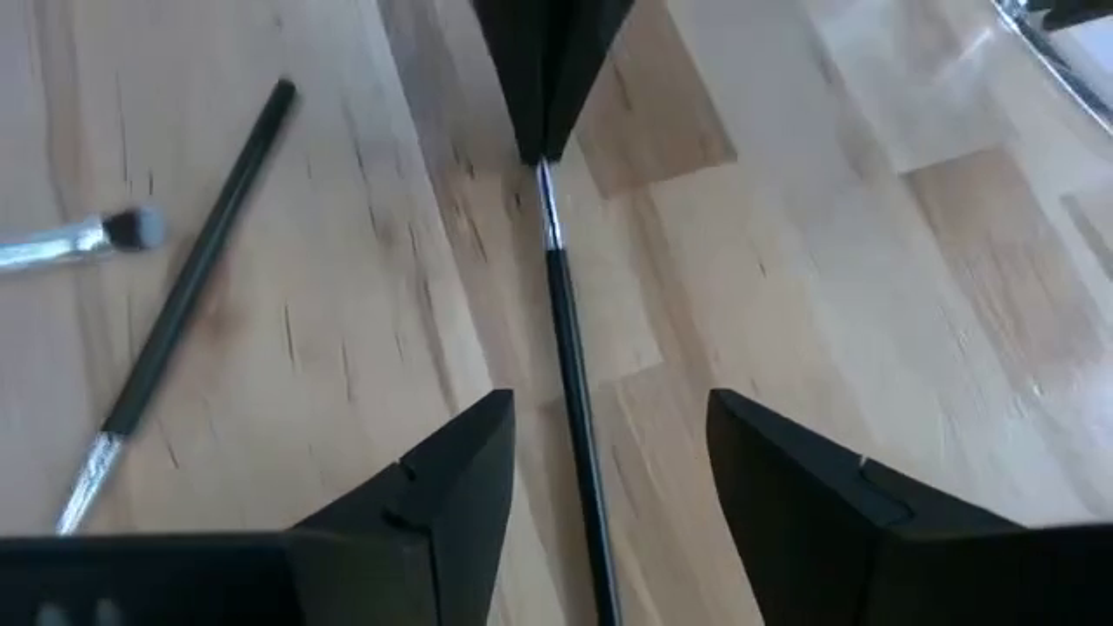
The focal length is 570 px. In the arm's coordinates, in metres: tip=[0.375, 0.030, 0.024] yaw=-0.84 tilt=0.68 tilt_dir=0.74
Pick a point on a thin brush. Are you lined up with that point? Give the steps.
Thin brush: pixel (122, 423)
Where the gripper would land if lowered vertically: (608, 431)
Error right in the picture ≈ -0.117 m
Error up in the picture ≈ 0.000 m
Picture right, in the arm's axes = (cos(yaw), sin(yaw)) = (cos(-0.84), sin(-0.84)) = (0.667, -0.745)
Picture up, in the arm's axes = (-sin(yaw), cos(yaw)) = (0.745, 0.667)
Move = error right × picture right + error up × picture up = -0.117 × (0.667, -0.745) + 0.000 × (0.745, 0.667) = (-0.078, 0.087) m
New position = tip + move = (0.375, 0.030) + (-0.078, 0.087) = (0.297, 0.117) m
Length of the move = √((-0.078)² + 0.087²) = 0.117 m
Lined up (within 0.02 m)? 0.117 ≥ 0.02, so no
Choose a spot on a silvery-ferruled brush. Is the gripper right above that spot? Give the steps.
Silvery-ferruled brush: pixel (129, 232)
Where the gripper would land if lowered vertically: (608, 431)
Error right in the picture ≈ -0.124 m
Error up in the picture ≈ 0.048 m
Picture right, in the arm's axes = (cos(yaw), sin(yaw)) = (cos(-0.84), sin(-0.84)) = (0.667, -0.745)
Picture up, in the arm's axes = (-sin(yaw), cos(yaw)) = (0.745, 0.667)
Move = error right × picture right + error up × picture up = -0.124 × (0.667, -0.745) + 0.048 × (0.745, 0.667) = (-0.047, 0.124) m
New position = tip + move = (0.375, 0.030) + (-0.047, 0.124) = (0.328, 0.154) m
Length of the move = √((-0.047)² + 0.124²) = 0.133 m
Lined up (within 0.02 m)? 0.133 ≥ 0.02, so no
